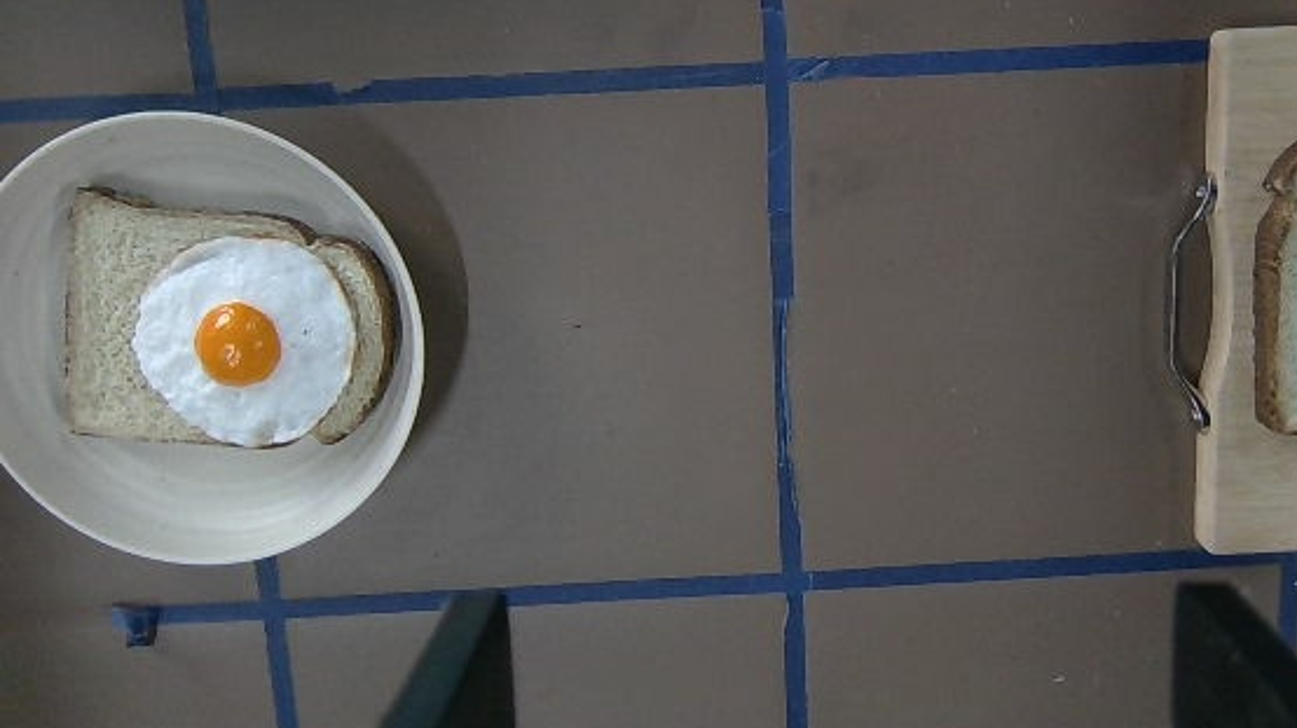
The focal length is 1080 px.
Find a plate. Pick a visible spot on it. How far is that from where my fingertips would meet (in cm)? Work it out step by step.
Where the fingertips would meet: at (836, 619), depth ≈ 16.0 cm
Plate: at (179, 502), depth ≈ 48.5 cm
Ahead = object depth - fingertip depth = 48.5 - 16.0 = 32.5 cm
Right of the fingertips ≈ -27.4 cm
Down from the fingertips ≈ 7.0 cm
Total distance = sqrt(ahead^2 + right^2 + down^2) = sqrt(32.5^2 + (-27.4)^2 + 7.0^2) = 43.1 cm
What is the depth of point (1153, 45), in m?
0.471
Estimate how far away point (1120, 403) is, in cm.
49.9
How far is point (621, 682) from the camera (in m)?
0.517
